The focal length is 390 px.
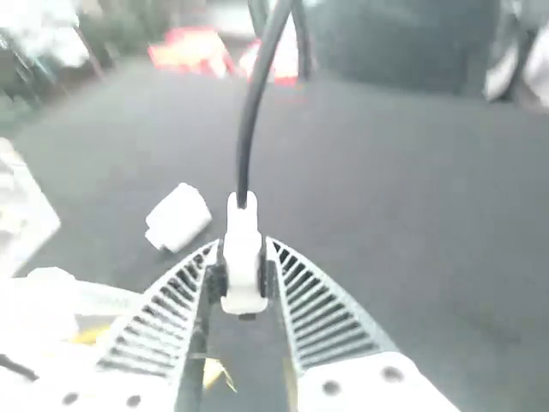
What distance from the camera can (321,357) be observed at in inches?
3.26

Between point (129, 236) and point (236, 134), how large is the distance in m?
0.191

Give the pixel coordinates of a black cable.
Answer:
(257,103)

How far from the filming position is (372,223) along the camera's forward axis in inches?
12.87

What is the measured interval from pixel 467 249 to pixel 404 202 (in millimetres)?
68

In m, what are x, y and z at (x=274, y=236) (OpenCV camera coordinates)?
(0.005, 0.031, 0.340)

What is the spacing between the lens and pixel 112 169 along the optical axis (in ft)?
1.637

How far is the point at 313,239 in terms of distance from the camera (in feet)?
1.074

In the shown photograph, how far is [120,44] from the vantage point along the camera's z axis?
7.589 feet

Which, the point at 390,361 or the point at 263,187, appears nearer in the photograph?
the point at 390,361

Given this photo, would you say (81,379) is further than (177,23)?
No

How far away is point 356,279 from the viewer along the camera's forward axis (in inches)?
11.27

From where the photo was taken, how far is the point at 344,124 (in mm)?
462

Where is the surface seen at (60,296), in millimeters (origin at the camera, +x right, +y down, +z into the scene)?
(-99, 45, 186)

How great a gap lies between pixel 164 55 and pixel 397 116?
5.439 feet

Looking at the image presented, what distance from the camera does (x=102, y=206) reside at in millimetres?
439

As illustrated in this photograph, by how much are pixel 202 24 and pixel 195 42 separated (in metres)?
0.801

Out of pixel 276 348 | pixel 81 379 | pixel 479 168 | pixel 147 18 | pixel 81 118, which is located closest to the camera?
pixel 81 379
